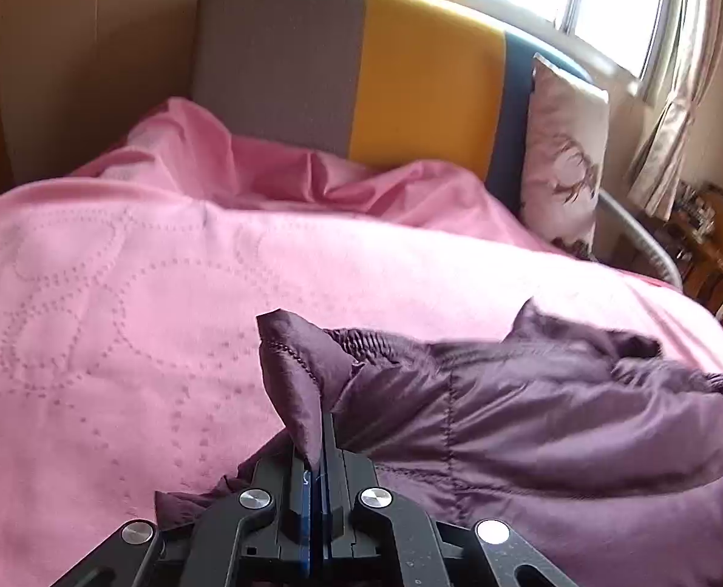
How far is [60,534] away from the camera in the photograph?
94 millimetres

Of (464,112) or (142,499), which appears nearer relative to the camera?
(142,499)

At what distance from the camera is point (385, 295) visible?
0.268 m

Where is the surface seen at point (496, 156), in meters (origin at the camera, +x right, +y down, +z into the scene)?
(0.349, -0.352, 0.866)

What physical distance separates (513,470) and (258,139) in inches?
30.63

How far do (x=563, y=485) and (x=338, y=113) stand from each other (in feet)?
2.599

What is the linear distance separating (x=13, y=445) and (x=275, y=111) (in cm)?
77.2

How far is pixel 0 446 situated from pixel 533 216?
1015 millimetres

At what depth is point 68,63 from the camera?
2.269 ft

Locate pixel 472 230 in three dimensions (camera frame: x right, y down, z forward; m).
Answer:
(0.223, -0.129, 0.718)

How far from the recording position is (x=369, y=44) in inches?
27.41

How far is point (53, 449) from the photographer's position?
122mm

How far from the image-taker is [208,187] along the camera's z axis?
666 millimetres

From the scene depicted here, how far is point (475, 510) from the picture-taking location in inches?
5.34

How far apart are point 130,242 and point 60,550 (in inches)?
8.79

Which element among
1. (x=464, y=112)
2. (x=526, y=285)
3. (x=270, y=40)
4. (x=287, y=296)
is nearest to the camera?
(x=287, y=296)

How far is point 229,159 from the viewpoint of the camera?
0.693 metres

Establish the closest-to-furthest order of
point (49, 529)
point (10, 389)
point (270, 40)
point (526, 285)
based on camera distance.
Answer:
1. point (49, 529)
2. point (10, 389)
3. point (526, 285)
4. point (270, 40)

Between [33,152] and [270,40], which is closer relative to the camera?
[270,40]

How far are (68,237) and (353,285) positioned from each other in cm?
23.9

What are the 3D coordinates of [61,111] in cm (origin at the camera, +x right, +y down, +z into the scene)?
(-88.9, -61.1, 77.3)

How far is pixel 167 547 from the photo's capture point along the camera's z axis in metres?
0.059

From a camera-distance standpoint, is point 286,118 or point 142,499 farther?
point 286,118
